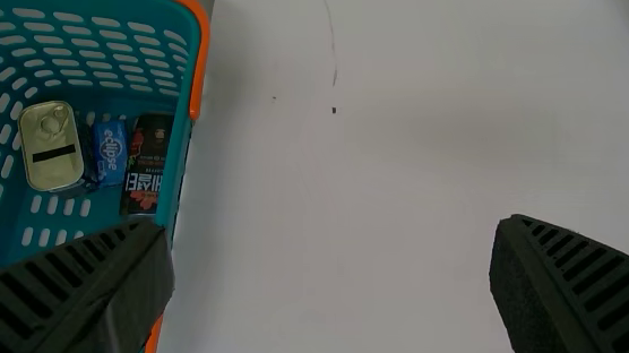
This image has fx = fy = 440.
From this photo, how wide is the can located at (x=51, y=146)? 2.2 in.
